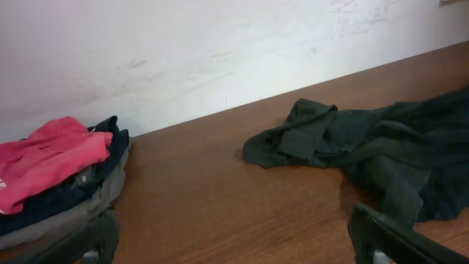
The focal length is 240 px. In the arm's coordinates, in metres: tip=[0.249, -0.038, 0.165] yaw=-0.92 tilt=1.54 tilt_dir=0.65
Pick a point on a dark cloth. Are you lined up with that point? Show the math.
Dark cloth: at (396, 145)
Spot straight below the gripper: below the picture
Error right in the picture ≈ 0.203 m
Error up in the picture ≈ 0.210 m
Picture right, in the arm's axes = (cos(yaw), sin(yaw)) = (cos(-0.92), sin(-0.92)) = (0.606, -0.796)
Picture up, in the arm's axes = (-sin(yaw), cos(yaw)) = (0.796, 0.606)
Move = error right * picture right + error up * picture up = 0.203 * (0.606, -0.796) + 0.210 * (0.796, 0.606) = (0.290, -0.034) m
Target = tip + move = (0.249, -0.038) + (0.290, -0.034) = (0.539, -0.072) m
Distance to move = sqrt(0.290^2 + (-0.034)^2) = 0.292 m
Lined up (within 0.02 m)? 0.292 >= 0.02, so no
